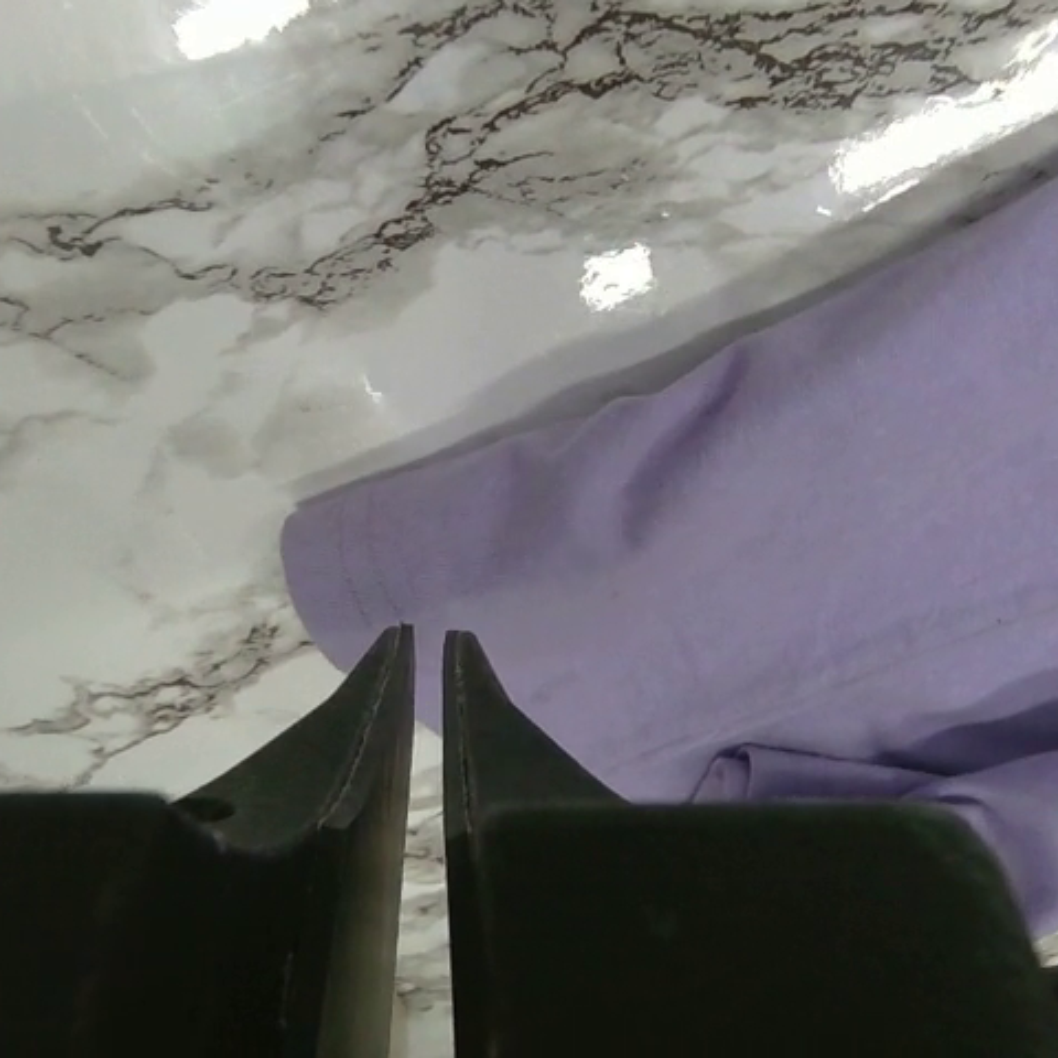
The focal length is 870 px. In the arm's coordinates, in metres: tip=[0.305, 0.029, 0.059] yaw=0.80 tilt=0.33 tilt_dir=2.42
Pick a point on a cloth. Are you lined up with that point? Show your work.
Cloth: at (854, 563)
Where the gripper would land: (439, 538)
Gap right in the picture ≈ 0.089 m
Gap up in the picture ≈ -0.007 m
Picture right, in the arm's axes = (cos(yaw), sin(yaw)) = (cos(0.80), sin(0.80)) = (0.697, 0.717)
Picture up, in the arm's axes = (-sin(yaw), cos(yaw)) = (-0.717, 0.697)
Move = gap right · picture right + gap up · picture up = 0.089 · (0.697, 0.717) + (-0.007) · (-0.717, 0.697) = (0.067, 0.059) m
New position = tip + move = (0.305, 0.029) + (0.067, 0.059) = (0.372, 0.088) m
Length of the move = √(0.067² + 0.059²) = 0.089 m
Lined up (within 0.02 m)? 0.089 ≥ 0.02, so no
